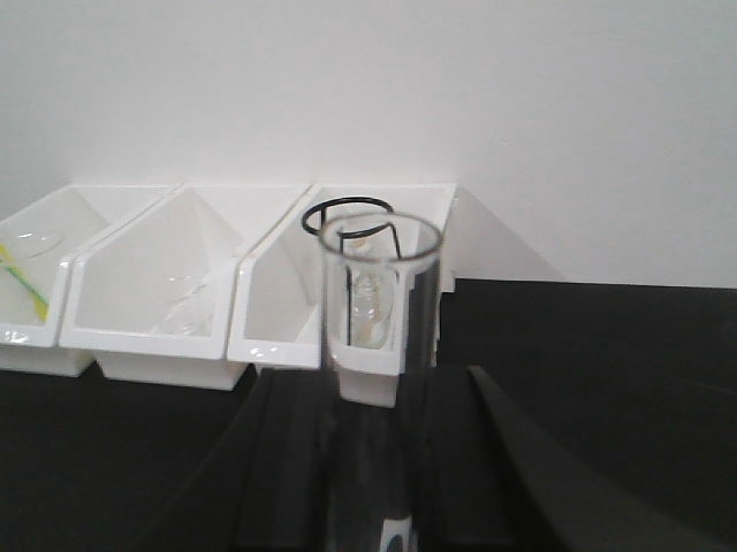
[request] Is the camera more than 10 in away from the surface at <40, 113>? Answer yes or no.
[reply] yes
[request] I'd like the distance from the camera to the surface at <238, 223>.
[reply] 66 cm
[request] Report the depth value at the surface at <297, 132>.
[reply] 61 cm
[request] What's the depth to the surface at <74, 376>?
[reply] 54 cm
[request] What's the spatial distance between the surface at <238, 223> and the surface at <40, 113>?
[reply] 27 cm
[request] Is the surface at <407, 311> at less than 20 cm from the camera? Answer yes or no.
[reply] yes
